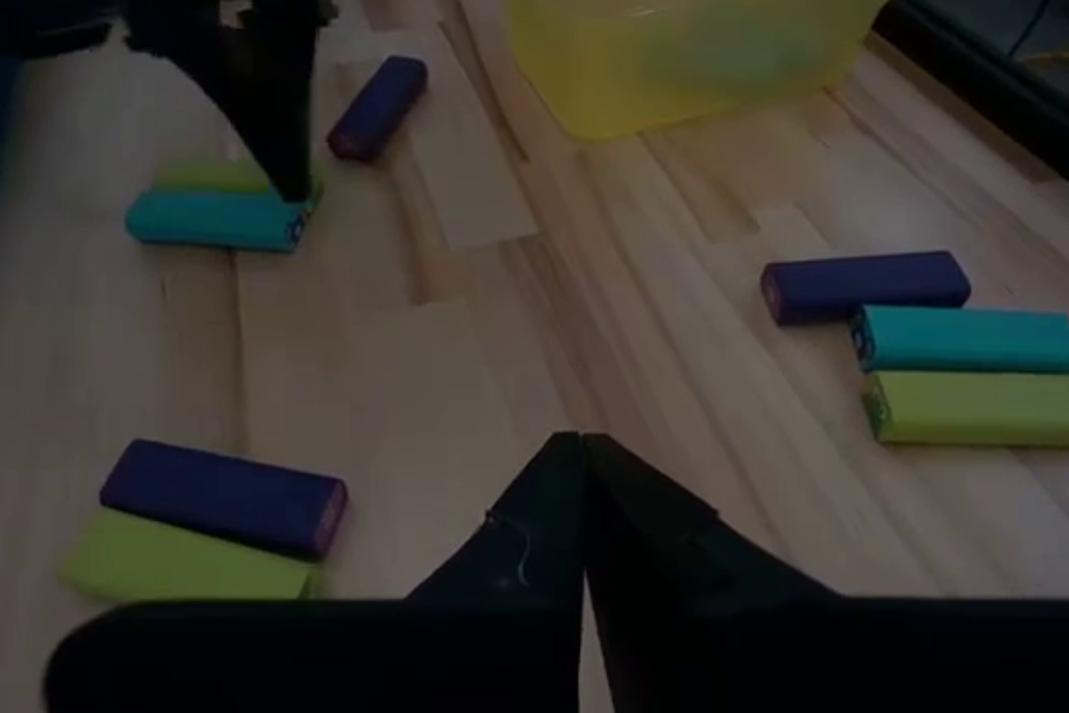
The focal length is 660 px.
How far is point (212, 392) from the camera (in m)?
0.250
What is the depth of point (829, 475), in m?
0.224
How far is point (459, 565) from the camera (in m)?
0.064
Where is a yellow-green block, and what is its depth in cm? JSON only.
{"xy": [958, 408], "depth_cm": 22.3}
